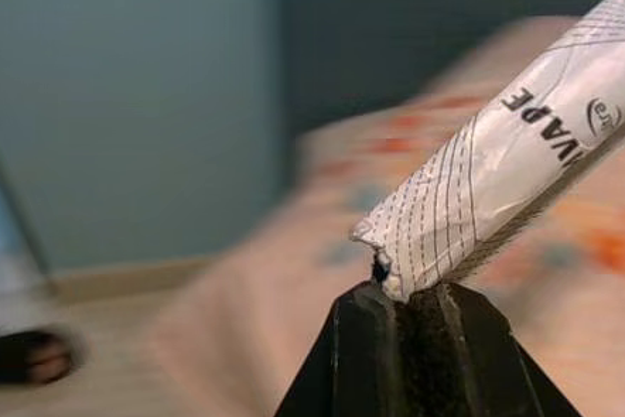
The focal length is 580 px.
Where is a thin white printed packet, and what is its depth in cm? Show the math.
Pixel: (567, 139)
Edges: (544, 52), (617, 134)
Apparent size = √((617 - 544)² + (134 - 52)²) = 110 px
Real size ≈ 1.9 cm
Distance = focal length × real size / apparent size = 580 × 1.9 / 110 = 10.0 cm
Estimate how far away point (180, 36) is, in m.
0.80
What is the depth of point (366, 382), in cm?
6.9
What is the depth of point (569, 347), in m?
0.28
